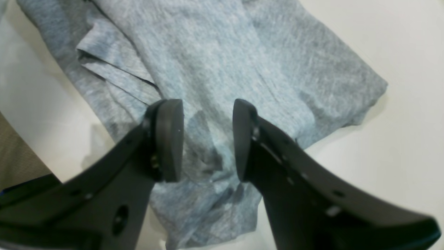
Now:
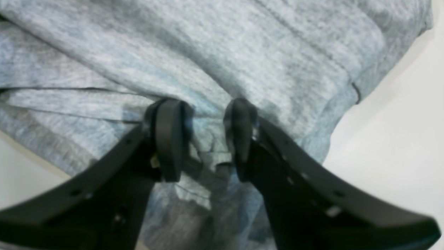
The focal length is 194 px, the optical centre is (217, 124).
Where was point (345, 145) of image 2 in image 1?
hidden
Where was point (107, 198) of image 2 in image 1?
on the gripper
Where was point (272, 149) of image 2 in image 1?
on the gripper
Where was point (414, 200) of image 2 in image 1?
hidden
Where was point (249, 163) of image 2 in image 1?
on the gripper
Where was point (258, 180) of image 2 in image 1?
on the gripper
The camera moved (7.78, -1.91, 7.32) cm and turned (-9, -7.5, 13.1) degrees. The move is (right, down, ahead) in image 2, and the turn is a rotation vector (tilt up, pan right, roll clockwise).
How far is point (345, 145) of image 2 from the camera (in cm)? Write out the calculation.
Same point in image 1: hidden, so can't triangulate
Depth ≈ 12.2 cm
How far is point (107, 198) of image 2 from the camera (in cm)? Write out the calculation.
Same point in image 1: it moves with the camera, so can't triangulate
Depth ≈ 6.1 cm
